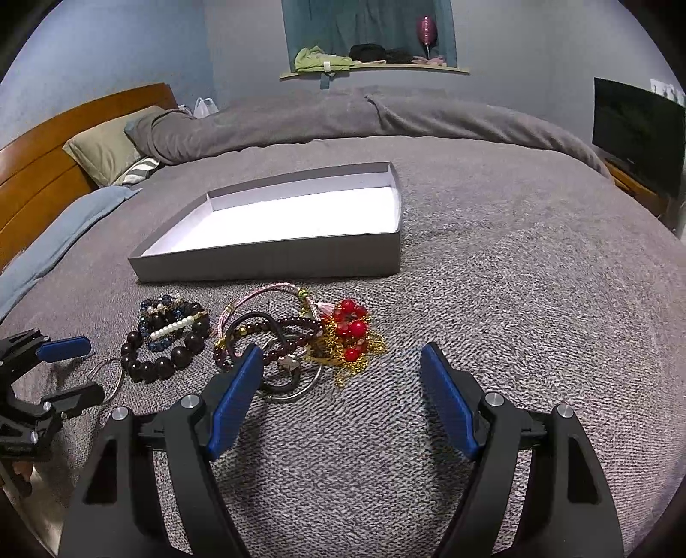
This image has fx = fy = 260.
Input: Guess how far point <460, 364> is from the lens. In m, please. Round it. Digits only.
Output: 0.12
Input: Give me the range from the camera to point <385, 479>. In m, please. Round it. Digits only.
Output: 0.09
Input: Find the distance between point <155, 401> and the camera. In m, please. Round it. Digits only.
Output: 0.13
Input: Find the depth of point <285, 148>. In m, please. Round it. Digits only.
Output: 0.67
